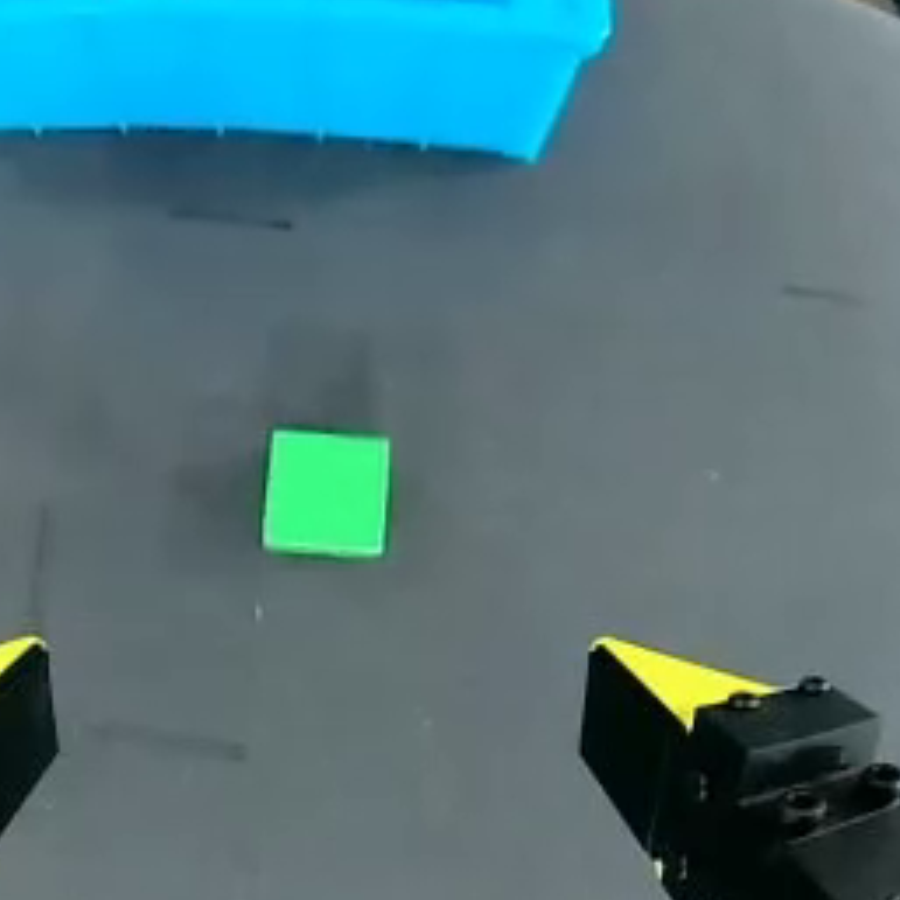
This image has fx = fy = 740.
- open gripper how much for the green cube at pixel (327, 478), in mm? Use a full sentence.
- In reality, the green cube at pixel (327, 478) is 29 mm wide.
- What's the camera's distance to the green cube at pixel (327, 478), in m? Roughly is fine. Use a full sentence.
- Relative to the camera, the green cube at pixel (327, 478) sits at a depth of 0.18 m.
